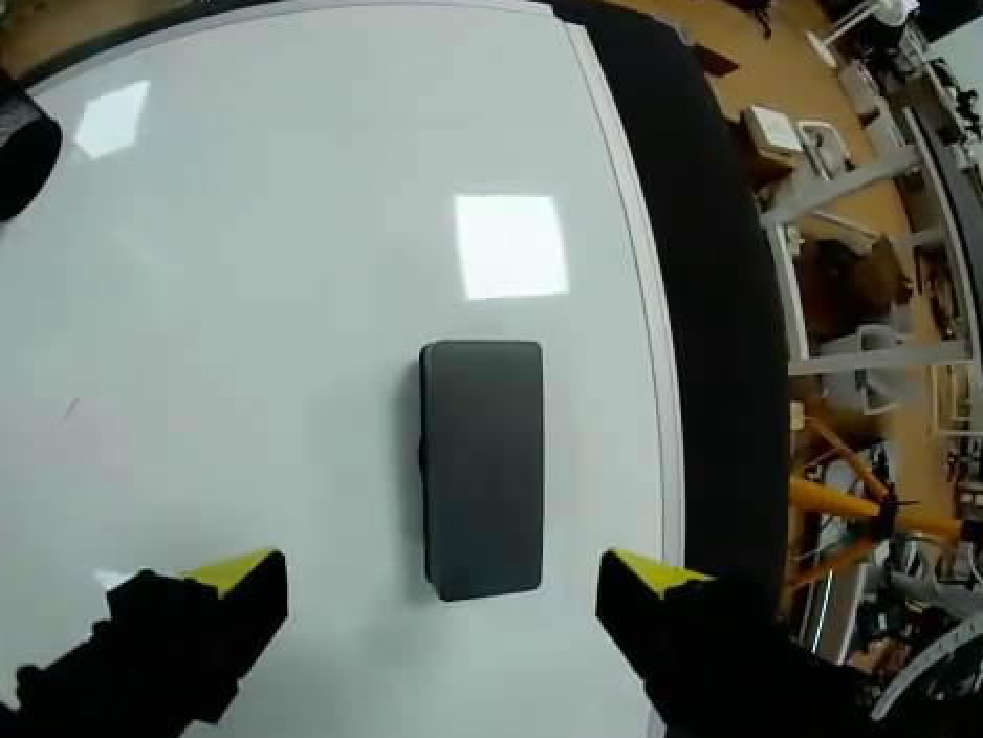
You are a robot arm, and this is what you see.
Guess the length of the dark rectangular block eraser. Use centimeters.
about 10.7 centimetres
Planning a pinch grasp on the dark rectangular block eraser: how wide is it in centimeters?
about 5.1 centimetres
